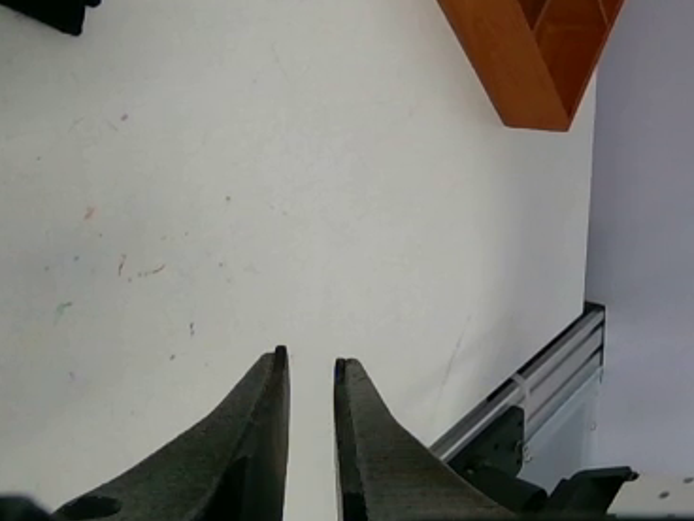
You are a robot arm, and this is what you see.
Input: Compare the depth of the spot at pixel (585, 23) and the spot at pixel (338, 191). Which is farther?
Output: the spot at pixel (585, 23)
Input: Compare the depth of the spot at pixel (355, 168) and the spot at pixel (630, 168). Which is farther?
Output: the spot at pixel (630, 168)
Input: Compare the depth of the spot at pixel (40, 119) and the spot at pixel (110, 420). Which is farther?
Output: the spot at pixel (110, 420)
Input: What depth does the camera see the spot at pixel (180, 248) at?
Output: around 13.1 inches
